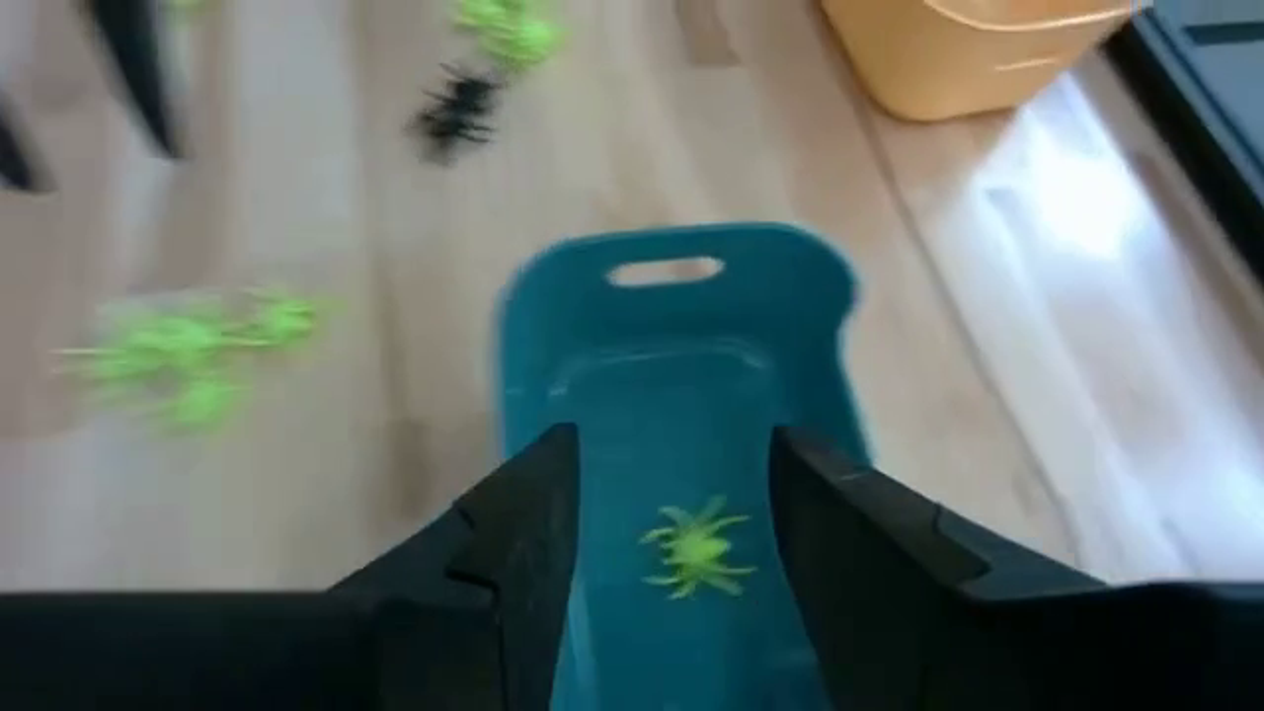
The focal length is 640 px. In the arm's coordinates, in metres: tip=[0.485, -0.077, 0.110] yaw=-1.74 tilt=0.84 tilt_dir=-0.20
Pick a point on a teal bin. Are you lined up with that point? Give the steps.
Teal bin: at (678, 364)
Going straight down, the gripper lands at: (650, 559)
Offset right in the picture ~ 0.010 m
Offset up in the picture ~ 0.065 m
Picture right, in the arm's axes = (cos(yaw), sin(yaw)) = (cos(-1.74), sin(-1.74)) = (-0.168, -0.986)
Picture up, in the arm's axes = (-sin(yaw), cos(yaw)) = (0.986, -0.168)
Move = offset right * picture right + offset up * picture up = 0.010 * (-0.168, -0.986) + 0.065 * (0.986, -0.168) = (0.062, -0.021) m
Goal = tip + move = (0.485, -0.077) + (0.062, -0.021) = (0.547, -0.098) m
Distance to move = sqrt(0.062**2 + (-0.021)**2) = 0.065 m
Lined up (within 0.02 m)? 0.065 >= 0.02, so no
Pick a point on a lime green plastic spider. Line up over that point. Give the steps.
Lime green plastic spider: at (696, 550)
Going straight down, the gripper lands at: (650, 559)
Offset right in the picture ~ 0.015 m
Offset up in the picture ~ 0.003 m
Picture right, in the arm's axes = (cos(yaw), sin(yaw)) = (cos(-1.74), sin(-1.74)) = (-0.168, -0.986)
Picture up, in the arm's axes = (-sin(yaw), cos(yaw)) = (0.986, -0.168)
Move = offset right * picture right + offset up * picture up = 0.015 * (-0.168, -0.986) + 0.003 * (0.986, -0.168) = (0.000, -0.015) m
Goal = tip + move = (0.485, -0.077) + (0.000, -0.015) = (0.485, -0.092) m
Distance to move = sqrt(0.000**2 + (-0.015)**2) = 0.015 m
Lined up before the move (within 0.02 m)? 0.015 < 0.02, so yes
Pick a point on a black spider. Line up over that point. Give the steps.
Black spider: at (445, 121)
Going straight down, the gripper lands at: (650, 559)
Offset right in the picture ~ -0.084 m
Offset up in the picture ~ 0.172 m
Picture right, in the arm's axes = (cos(yaw), sin(yaw)) = (cos(-1.74), sin(-1.74)) = (-0.168, -0.986)
Picture up, in the arm's axes = (-sin(yaw), cos(yaw)) = (0.986, -0.168)
Move = offset right * picture right + offset up * picture up = -0.084 * (-0.168, -0.986) + 0.172 * (0.986, -0.168) = (0.184, 0.054) m
Goal = tip + move = (0.485, -0.077) + (0.184, 0.054) = (0.669, -0.023) m
Distance to move = sqrt(0.184**2 + 0.054**2) = 0.192 m
Lined up before the move (within 0.02 m)? 0.192 >= 0.02, so no
